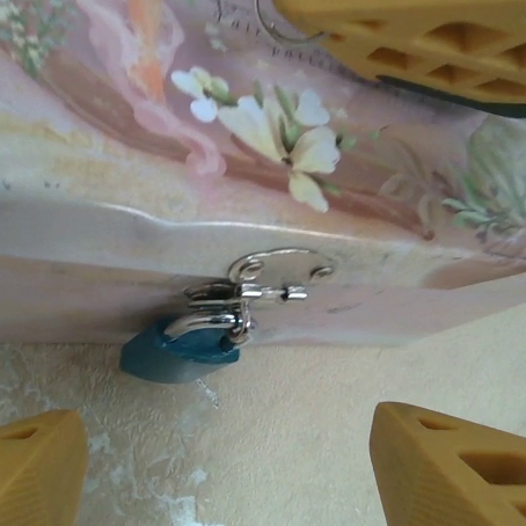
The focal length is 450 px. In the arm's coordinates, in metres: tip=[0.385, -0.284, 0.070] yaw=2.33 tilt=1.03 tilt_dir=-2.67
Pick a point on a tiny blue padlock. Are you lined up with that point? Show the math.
Tiny blue padlock: at (169, 352)
Spot straight below the gripper: (150, 450)
Gap right in the picture ~ -0.008 m (measured parallel to the ground, though from here the point appears right of the landing spot)
Gap up in the picture ~ 0.019 m
Picture right, in the arm's axes = (cos(yaw), sin(yaw)) = (cos(2.33), sin(2.33)) = (-0.688, 0.725)
Picture up, in the arm's axes = (-sin(yaw), cos(yaw)) = (-0.725, -0.688)
Move = gap right * picture right + gap up * picture up = -0.008 * (-0.688, 0.725) + 0.019 * (-0.725, -0.688) = (-0.008, -0.019) m
Goal = tip + move = (0.385, -0.284) + (-0.008, -0.019) = (0.377, -0.303) m
Distance to move = sqrt((-0.008)**2 + (-0.019)**2) = 0.021 m
Lined up (within 0.02 m)? 0.021 >= 0.02, so no
